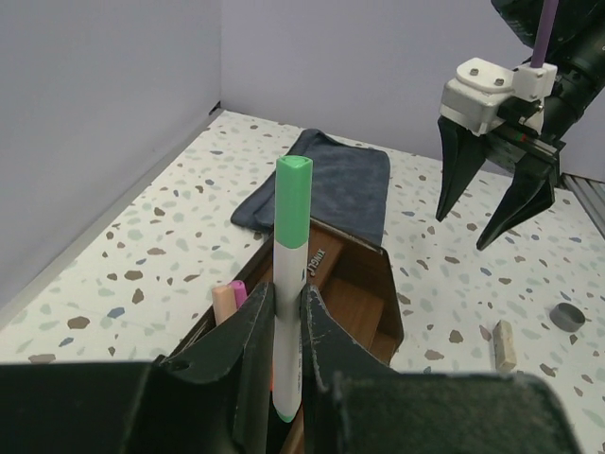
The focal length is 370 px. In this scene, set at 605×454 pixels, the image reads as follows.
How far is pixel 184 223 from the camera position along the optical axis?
1.551 ft

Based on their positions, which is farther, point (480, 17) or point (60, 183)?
point (480, 17)

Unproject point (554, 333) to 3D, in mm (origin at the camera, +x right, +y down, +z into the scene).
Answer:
(288, 121, 427)

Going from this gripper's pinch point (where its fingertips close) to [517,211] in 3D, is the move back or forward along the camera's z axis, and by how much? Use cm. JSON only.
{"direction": "forward", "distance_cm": 16.9}

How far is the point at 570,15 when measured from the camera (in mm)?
265

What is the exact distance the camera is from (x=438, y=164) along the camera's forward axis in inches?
28.08

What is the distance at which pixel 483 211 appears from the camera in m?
0.605

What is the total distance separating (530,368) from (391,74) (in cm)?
54.9

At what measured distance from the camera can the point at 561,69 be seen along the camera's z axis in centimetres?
29.3

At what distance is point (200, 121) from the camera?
731 mm

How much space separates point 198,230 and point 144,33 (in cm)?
26.9

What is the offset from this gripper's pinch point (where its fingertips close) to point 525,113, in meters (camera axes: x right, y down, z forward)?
(0.150, -0.100, 0.091)

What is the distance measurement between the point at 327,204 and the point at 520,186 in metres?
0.278

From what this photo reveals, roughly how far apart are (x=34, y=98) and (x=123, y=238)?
167 millimetres

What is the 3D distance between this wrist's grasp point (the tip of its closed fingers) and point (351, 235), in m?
0.156

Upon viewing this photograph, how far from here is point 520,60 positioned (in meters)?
0.642

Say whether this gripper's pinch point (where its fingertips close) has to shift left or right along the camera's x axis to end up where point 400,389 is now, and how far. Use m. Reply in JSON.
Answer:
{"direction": "right", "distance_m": 0.016}

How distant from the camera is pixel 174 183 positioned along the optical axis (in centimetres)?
53.4

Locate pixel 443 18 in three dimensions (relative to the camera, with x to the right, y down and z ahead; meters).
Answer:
(0.234, -0.365, 0.631)

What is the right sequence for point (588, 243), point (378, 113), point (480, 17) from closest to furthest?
point (588, 243) < point (480, 17) < point (378, 113)

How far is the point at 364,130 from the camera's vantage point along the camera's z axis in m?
0.777

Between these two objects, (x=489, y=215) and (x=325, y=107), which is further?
(x=325, y=107)

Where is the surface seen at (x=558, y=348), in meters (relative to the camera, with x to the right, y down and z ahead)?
(0.281, 0.133, 0.410)

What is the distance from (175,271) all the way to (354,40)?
53.4cm

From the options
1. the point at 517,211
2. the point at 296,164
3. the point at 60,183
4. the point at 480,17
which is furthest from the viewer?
the point at 480,17

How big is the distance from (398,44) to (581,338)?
1.792 feet

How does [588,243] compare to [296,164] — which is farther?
[588,243]
